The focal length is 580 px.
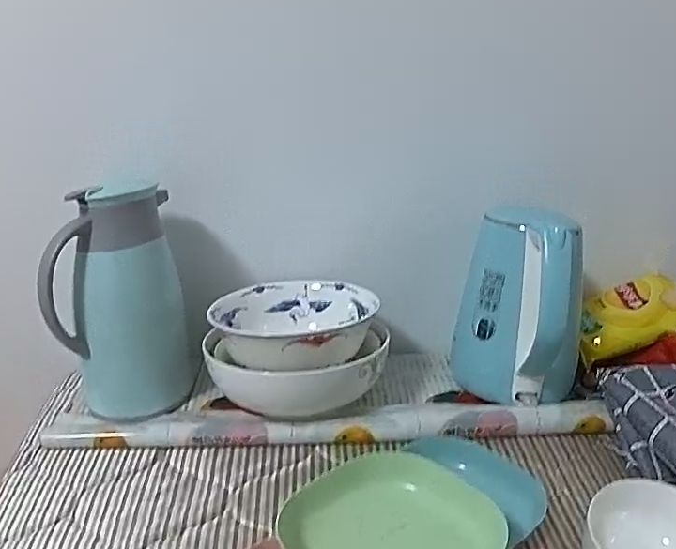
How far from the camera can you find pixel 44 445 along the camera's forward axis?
536 millimetres

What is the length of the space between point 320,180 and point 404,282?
0.162 m

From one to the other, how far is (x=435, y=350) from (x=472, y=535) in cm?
38.2

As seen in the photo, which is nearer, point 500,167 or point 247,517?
point 247,517

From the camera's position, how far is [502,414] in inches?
21.40

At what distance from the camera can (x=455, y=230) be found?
69.3 cm

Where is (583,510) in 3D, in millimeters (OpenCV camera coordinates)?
(216, 202, 442)

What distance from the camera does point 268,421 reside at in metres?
0.550

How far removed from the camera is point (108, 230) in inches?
21.18

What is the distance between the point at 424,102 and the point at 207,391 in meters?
0.410

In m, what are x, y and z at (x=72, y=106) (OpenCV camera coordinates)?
(-0.314, -0.217, 0.620)

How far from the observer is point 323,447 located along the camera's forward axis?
21.14 inches

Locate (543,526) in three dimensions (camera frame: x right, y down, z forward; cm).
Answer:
(17.1, 20.7, 42.6)

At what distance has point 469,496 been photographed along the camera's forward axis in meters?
0.386

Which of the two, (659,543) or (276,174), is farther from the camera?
(276,174)

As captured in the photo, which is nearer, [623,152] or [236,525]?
[236,525]

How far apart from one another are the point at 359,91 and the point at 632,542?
21.13 inches

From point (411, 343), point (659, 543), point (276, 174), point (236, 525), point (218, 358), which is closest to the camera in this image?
point (659, 543)

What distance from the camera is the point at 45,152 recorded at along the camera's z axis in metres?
0.633

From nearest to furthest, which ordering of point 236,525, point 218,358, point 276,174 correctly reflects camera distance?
point 236,525
point 218,358
point 276,174

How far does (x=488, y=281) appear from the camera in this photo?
1.922ft

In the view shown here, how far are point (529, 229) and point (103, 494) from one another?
1.557 feet

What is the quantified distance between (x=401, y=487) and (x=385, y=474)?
0.053ft
